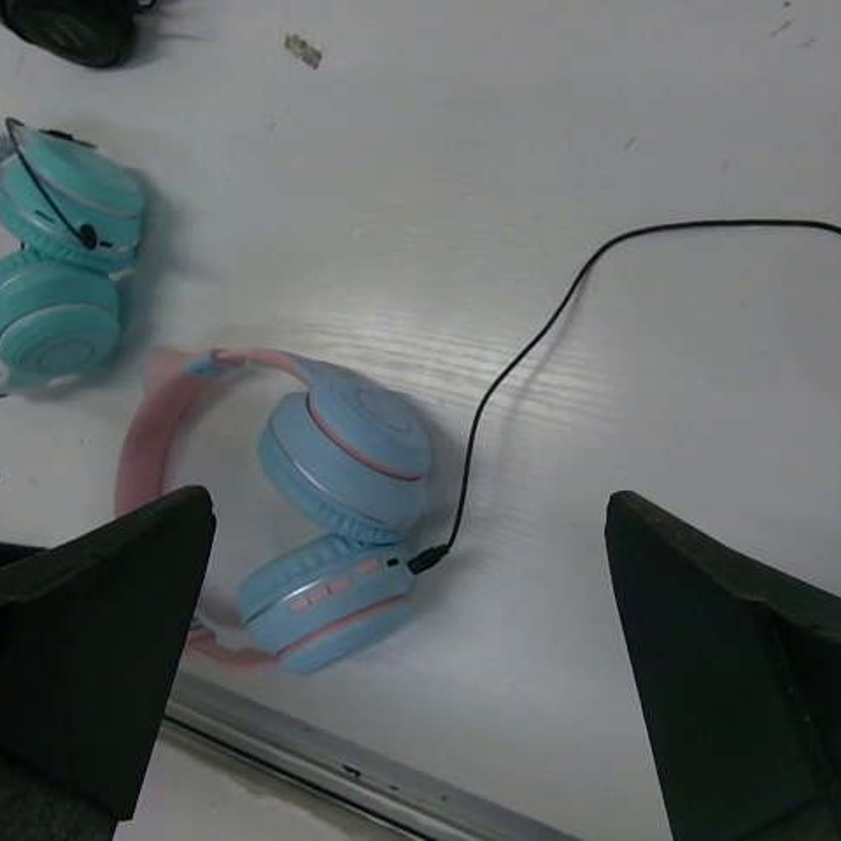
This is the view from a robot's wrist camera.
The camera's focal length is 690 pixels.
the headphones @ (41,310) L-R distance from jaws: 9 inches left
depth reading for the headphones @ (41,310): 15 inches
